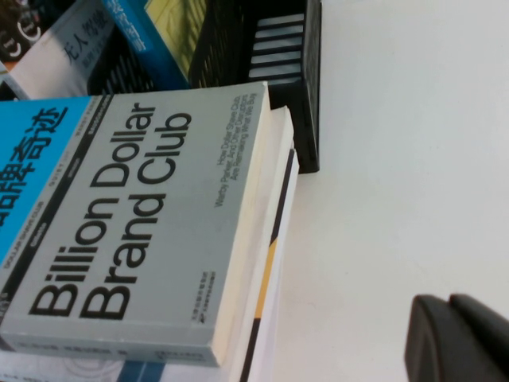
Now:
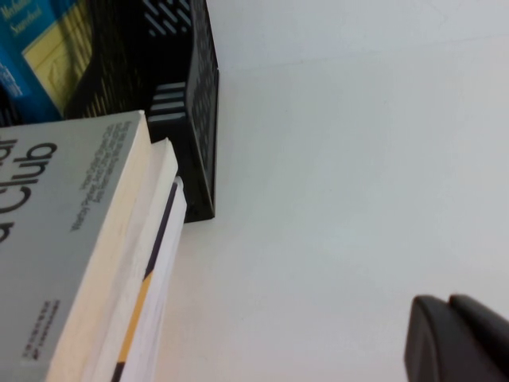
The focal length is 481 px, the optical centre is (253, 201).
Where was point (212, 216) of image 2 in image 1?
[317, 170]
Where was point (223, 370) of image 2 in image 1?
[330, 318]
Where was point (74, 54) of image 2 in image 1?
[187, 1]
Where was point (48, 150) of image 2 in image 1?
[184, 120]
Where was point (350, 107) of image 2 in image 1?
[463, 50]
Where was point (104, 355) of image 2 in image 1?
[246, 314]
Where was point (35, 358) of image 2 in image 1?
[202, 321]
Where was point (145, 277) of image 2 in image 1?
[271, 243]
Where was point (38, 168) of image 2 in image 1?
[178, 139]
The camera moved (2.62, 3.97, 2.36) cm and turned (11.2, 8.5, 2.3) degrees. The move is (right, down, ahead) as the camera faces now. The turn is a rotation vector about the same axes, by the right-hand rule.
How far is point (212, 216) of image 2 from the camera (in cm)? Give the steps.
Match in image 1: (317, 170)
Lens distortion: small
Without the rotation = (317, 170) rotated by (-11.2, -8.5, -2.3) degrees = (246, 263)
Disparity in y = 263 - 216 = 47 px
Pixels from centre = 263 - 201 = 62 px
Depth = (focal length * move down - pixels from centre * move ahead) / disparity = (481 * 3.97 - 62 * 2.36) / 47 = (1909.57 - 146.32) / 47 = 1763.25 / 47 = 37.5 cm
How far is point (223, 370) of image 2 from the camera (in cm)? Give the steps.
Match in image 1: (330, 318)
Lens distortion: small
Without the rotation = (330, 318) rotated by (-11.2, -8.5, -2.3) degrees = (267, 420)
Disparity in y = 420 - 370 = 50 px
Pixels from centre = 420 - 201 = 219 px
Depth = (focal length * move down - pixels from centre * move ahead) / disparity = (481 * 3.97 - 219 * 2.36) / 50 = (1909.57 - 516.84) / 50 = 1392.73 / 50 = 27.9 cm
